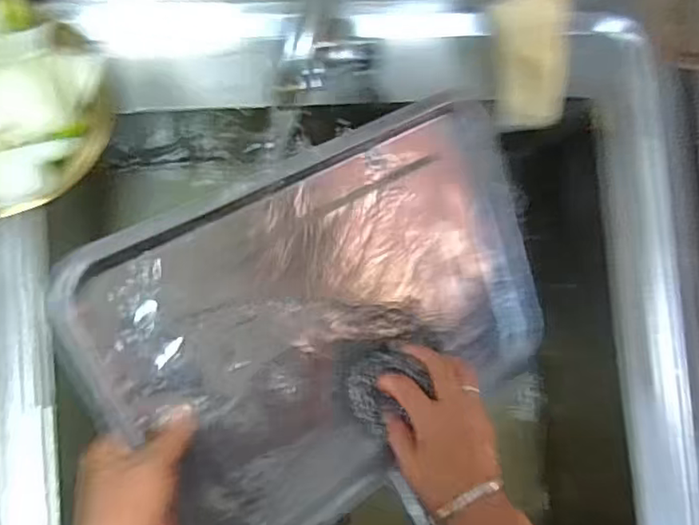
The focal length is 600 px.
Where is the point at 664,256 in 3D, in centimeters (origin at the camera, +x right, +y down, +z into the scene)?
(29.4, -0.5, 55.8)

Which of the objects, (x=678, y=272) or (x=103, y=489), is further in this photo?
(x=678, y=272)

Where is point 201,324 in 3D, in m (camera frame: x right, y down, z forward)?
(-0.109, 0.046, 0.451)

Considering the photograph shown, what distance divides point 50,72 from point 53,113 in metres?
0.030

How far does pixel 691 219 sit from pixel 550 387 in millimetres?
295

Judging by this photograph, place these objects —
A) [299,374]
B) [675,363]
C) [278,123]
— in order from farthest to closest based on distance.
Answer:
[675,363] > [299,374] > [278,123]

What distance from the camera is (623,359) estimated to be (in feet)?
1.826

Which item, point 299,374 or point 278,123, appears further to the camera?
point 299,374

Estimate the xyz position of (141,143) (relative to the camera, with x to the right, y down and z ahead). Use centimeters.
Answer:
(-23.8, -13.7, 69.9)

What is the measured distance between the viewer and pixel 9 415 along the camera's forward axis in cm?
49.0

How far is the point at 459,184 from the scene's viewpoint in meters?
0.559

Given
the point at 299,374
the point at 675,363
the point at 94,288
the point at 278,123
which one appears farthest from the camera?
the point at 675,363

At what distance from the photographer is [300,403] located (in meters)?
0.501

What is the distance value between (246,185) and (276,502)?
25.4 centimetres

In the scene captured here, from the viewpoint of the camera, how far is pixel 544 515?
734 millimetres

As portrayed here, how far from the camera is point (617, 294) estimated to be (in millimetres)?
564

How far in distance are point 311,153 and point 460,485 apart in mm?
276

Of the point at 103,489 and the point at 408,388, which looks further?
the point at 408,388

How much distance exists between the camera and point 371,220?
52.3 cm

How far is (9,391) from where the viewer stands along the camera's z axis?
19.31 inches

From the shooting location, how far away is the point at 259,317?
477 millimetres

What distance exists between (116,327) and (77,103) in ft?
0.616

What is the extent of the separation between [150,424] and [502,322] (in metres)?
0.349
